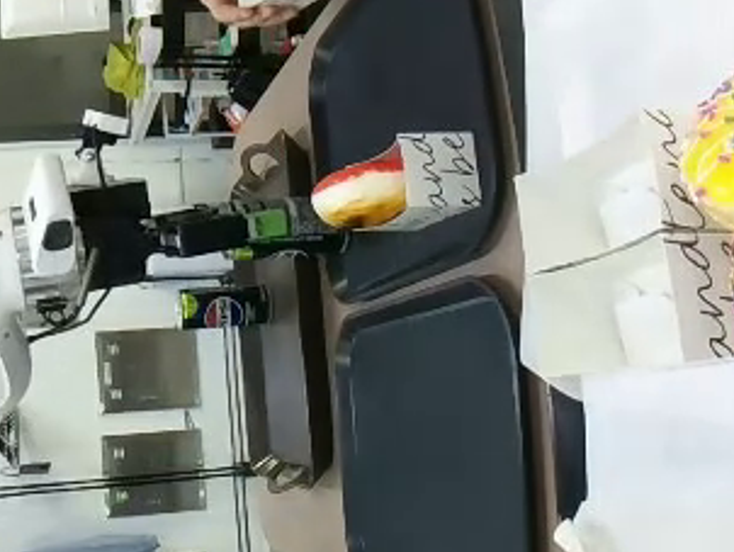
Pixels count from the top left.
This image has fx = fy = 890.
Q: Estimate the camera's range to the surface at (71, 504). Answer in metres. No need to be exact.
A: About 3.36 metres
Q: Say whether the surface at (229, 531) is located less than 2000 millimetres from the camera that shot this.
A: Nope
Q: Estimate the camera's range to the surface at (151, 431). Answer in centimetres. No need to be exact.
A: About 350 centimetres
